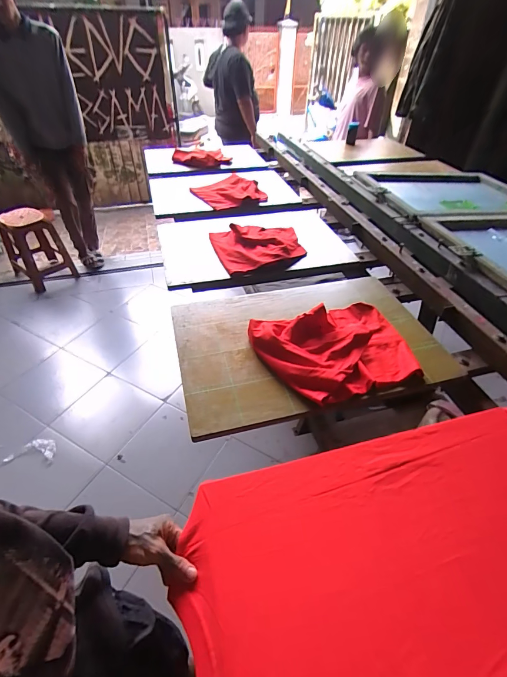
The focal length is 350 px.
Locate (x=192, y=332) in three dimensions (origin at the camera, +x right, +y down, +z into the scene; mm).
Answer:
(-143, -13, 805)

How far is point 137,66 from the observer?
220.4 centimetres

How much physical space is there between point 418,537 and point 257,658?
27.3 centimetres

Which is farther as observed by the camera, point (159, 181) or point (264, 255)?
point (159, 181)

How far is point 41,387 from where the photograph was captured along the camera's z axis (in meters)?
1.708

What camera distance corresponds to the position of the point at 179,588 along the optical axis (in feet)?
1.528

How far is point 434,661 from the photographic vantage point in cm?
40.9

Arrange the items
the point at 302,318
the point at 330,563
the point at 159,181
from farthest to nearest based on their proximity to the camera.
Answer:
the point at 159,181, the point at 302,318, the point at 330,563

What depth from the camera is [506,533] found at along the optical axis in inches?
20.51

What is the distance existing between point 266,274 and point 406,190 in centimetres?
90.1

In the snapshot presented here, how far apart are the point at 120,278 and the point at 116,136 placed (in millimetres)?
982

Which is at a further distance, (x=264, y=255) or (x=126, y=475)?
(x=126, y=475)

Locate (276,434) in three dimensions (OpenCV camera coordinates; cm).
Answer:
(10.6, 43.6, 157.9)

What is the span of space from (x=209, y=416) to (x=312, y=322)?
31.8 centimetres

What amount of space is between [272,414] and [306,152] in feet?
4.907

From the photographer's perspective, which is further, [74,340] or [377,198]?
[74,340]

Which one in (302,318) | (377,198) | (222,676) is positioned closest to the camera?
(222,676)

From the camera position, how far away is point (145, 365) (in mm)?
1883

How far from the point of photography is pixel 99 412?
5.445ft

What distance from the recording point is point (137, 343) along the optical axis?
196.8cm

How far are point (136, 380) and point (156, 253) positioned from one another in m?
1.032

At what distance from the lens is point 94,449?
1.509m

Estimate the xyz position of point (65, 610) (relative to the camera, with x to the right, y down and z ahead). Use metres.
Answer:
(-0.161, 0.233, 0.297)
